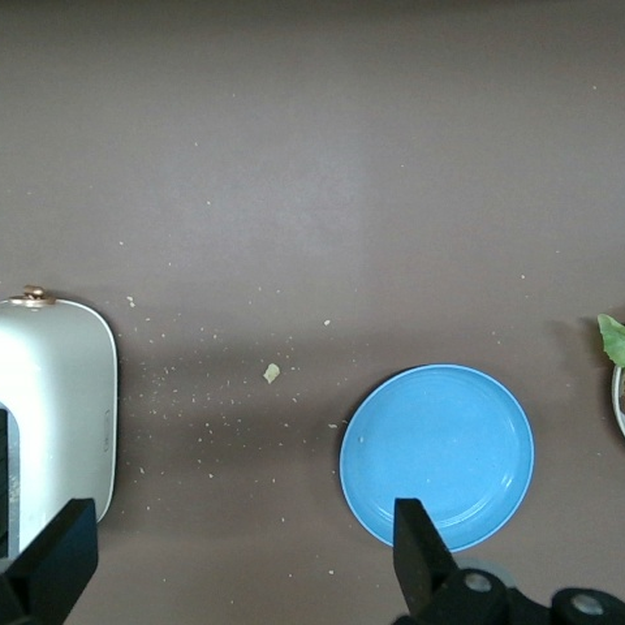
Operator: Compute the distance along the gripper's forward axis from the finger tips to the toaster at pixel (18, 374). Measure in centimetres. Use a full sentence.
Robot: The axial distance from the jaws to the toaster at pixel (18, 374) is 17.6 cm.
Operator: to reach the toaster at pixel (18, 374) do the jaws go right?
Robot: No.
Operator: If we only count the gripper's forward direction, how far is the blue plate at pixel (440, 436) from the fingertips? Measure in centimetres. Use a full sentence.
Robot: The approach-axis offset between the TCP and the blue plate at pixel (440, 436) is 34.9 cm.
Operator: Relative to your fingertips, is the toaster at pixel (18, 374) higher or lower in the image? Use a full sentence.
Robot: In the image, the toaster at pixel (18, 374) appears higher than the fingertips.
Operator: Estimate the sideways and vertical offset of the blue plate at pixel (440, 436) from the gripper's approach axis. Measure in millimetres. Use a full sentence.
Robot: To center the blue plate at pixel (440, 436) on the tool axis, the gripper moves 177 mm right and 91 mm down.
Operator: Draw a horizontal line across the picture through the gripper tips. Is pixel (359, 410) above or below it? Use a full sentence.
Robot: In the picture, pixel (359, 410) is above the gripper tips.
